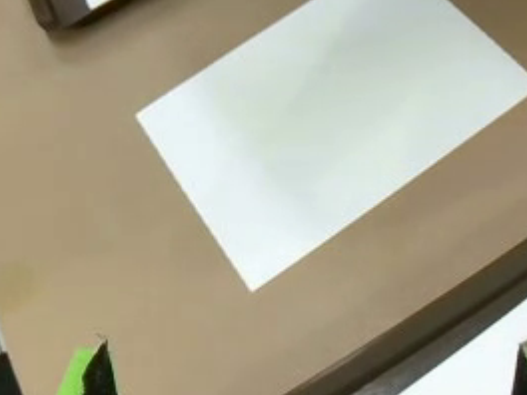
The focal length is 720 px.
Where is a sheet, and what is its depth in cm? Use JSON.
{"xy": [360, 88], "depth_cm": 62.3}
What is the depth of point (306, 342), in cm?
52.4
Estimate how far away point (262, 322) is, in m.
0.537
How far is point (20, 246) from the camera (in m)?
0.605
